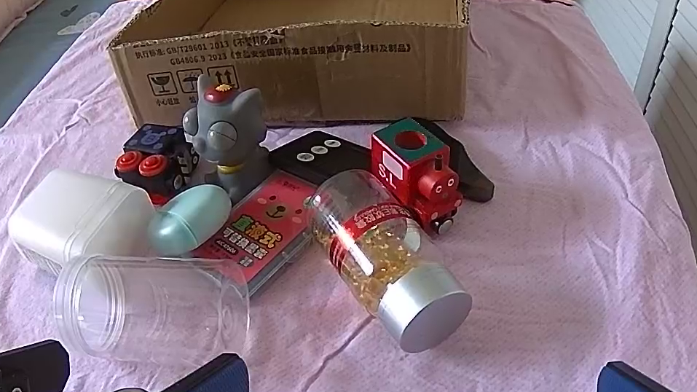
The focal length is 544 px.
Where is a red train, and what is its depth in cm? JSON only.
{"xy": [418, 171], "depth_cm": 27.8}
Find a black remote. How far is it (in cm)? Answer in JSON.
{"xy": [320, 157], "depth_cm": 32.6}
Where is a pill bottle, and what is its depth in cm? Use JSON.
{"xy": [389, 259], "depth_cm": 24.1}
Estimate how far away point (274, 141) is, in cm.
35.9
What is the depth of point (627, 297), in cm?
27.1
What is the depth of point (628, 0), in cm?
88.3
